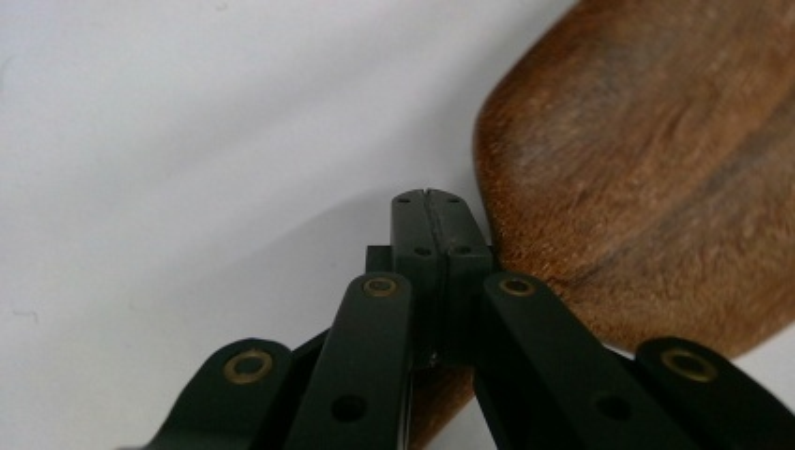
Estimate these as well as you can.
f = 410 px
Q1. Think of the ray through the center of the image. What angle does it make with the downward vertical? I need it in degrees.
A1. 5

